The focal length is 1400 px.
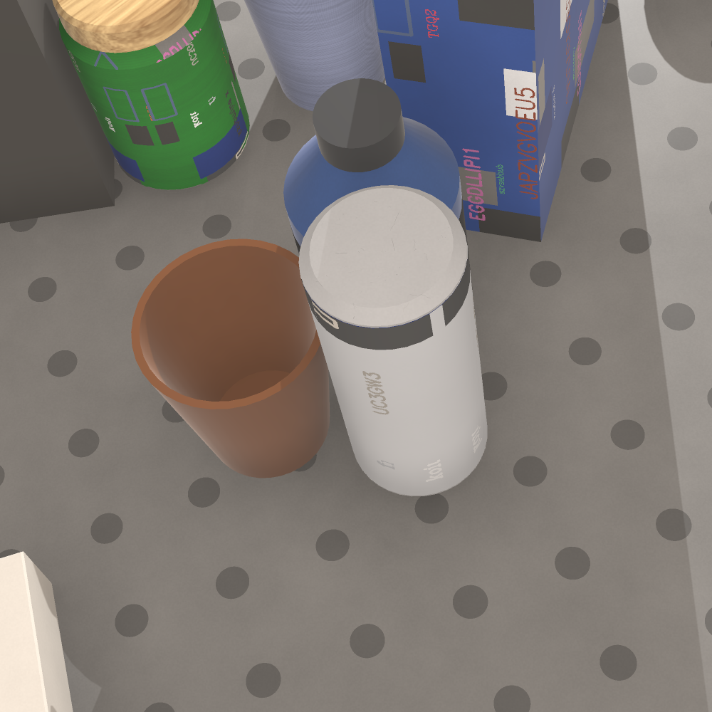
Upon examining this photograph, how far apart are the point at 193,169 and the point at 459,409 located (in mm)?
190

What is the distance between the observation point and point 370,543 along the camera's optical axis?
20.85 inches

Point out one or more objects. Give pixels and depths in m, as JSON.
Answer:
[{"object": "cup", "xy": [238, 350], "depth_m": 0.556}]

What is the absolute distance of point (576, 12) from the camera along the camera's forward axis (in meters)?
0.561

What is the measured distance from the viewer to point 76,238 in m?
0.621

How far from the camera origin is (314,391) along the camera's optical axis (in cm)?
50.4

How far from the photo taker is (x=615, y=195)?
0.594 meters

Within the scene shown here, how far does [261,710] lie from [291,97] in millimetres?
281

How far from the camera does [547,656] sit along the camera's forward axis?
1.638 ft

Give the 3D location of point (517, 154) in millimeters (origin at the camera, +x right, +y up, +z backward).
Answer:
(62, 78, -539)

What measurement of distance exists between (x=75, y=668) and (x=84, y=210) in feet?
0.695

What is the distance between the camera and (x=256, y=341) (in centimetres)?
55.4

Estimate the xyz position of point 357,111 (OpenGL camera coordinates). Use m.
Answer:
(0.000, 0.082, -0.468)

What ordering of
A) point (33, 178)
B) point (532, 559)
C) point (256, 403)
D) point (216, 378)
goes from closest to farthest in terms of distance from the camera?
point (256, 403) → point (532, 559) → point (216, 378) → point (33, 178)

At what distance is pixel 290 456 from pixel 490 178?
13.7 cm

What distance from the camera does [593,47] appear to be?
2.068ft

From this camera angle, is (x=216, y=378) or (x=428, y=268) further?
(x=216, y=378)

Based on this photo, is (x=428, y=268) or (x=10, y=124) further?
(x=10, y=124)
